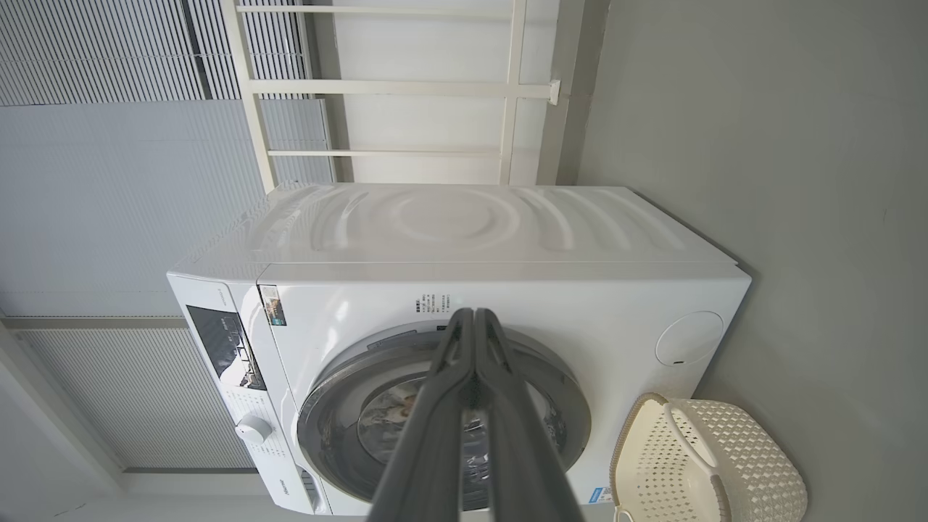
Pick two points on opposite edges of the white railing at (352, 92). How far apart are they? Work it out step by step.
Physical size ≈ 86.3 cm
Edges: (241, 96), (559, 86)
Size in the image = √((559 − 241)² + (96 − 86)²) = 318 px
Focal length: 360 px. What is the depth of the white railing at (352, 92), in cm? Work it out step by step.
Depth = focal length × physical size ÷ size in the image = 360 × 86.3 ÷ 318 = 97.7 cm
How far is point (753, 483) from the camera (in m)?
0.387
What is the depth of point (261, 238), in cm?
52.8
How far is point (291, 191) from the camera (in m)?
0.686
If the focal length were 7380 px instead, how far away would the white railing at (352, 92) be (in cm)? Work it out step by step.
Depth = focal length × physical size ÷ size in the image = 7380 × 86.3 ÷ 318 = 2002.8 cm
